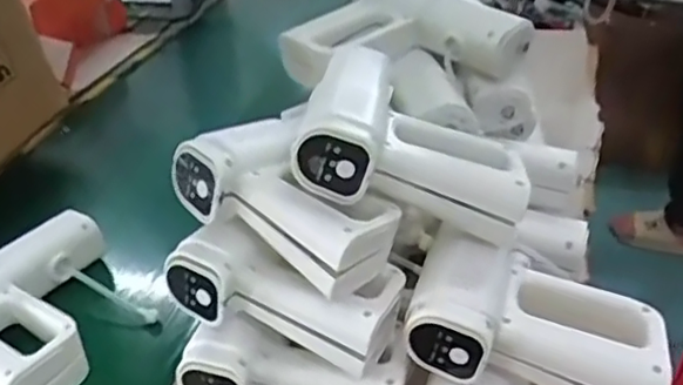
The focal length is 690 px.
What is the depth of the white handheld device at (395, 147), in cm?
60.3
